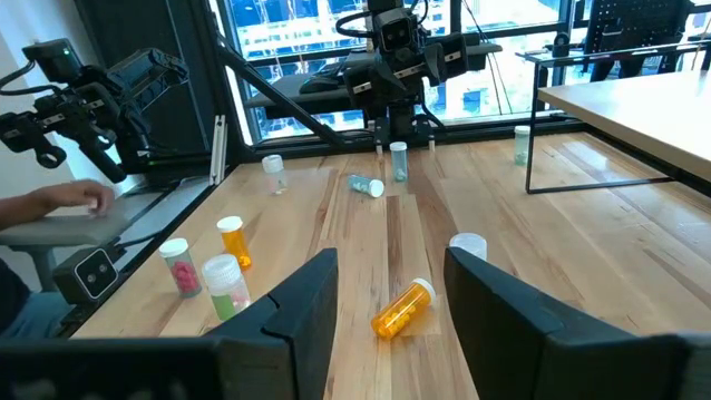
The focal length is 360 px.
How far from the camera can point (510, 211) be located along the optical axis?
0.474 meters

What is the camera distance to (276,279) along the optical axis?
402 millimetres

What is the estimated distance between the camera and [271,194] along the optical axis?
2.027 ft

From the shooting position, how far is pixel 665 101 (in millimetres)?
336

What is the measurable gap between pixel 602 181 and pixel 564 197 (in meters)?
0.084

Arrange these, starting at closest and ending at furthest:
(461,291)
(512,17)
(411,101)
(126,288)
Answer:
(461,291)
(126,288)
(411,101)
(512,17)

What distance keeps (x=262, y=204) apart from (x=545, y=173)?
456 millimetres

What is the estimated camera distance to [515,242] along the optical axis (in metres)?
0.411

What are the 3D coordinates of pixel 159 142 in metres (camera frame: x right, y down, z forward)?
(-0.465, -0.138, 0.862)

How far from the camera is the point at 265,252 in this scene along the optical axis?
0.455 meters

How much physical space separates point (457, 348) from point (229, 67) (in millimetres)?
660

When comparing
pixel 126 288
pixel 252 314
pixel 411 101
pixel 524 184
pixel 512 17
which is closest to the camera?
pixel 252 314

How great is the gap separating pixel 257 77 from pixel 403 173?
0.364m

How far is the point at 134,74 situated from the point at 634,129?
88.6 cm

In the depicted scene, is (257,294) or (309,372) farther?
(257,294)

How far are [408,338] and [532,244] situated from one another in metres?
0.195

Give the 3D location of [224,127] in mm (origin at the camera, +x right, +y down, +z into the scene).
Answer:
(-267, -148, 741)

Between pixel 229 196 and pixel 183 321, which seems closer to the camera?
pixel 183 321

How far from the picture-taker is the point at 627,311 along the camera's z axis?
30.1 cm

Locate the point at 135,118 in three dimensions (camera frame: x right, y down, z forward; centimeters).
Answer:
(-46.5, -17.2, 76.5)

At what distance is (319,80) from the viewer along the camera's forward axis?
112.0 cm

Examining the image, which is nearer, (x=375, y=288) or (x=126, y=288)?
(x=375, y=288)

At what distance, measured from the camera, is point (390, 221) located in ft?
1.610
